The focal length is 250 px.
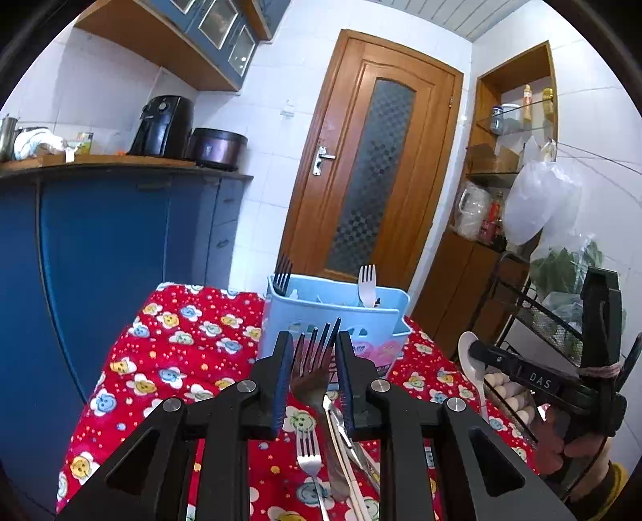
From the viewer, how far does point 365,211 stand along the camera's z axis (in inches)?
56.43

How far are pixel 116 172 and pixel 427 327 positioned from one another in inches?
57.55

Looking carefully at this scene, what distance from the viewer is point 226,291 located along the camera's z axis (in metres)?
0.466

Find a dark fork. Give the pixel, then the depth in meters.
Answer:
(283, 273), 0.245 meters

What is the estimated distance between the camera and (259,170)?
53.59 inches

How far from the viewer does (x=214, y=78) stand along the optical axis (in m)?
0.955

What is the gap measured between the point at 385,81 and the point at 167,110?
1.237 m

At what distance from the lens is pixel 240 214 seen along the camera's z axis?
1448 millimetres

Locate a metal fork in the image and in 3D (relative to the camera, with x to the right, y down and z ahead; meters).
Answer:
[311,377], at (-0.002, 0.049, 0.111)

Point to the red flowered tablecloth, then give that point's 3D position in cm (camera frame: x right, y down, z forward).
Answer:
[181, 353], at (-18.6, 10.8, 29.3)

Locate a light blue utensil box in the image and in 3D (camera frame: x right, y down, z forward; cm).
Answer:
(321, 309), at (0.5, 3.4, 24.7)

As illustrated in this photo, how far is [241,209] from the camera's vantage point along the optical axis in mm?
1433

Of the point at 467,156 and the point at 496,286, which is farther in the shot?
the point at 467,156

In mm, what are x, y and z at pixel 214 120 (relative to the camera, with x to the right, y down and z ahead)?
(-635, -971, 1239)

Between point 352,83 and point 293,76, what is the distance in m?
0.360

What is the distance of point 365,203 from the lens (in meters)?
1.418

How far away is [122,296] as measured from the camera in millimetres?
524

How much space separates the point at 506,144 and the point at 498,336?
1.126 metres

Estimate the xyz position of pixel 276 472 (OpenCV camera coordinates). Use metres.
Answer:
(-0.038, 0.189, 0.178)

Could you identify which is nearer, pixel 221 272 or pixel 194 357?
pixel 194 357

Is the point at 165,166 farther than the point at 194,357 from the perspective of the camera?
Yes

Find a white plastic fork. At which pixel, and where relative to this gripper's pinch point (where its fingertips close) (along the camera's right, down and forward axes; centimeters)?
(367, 285), offset (6.8, -2.1, 19.3)
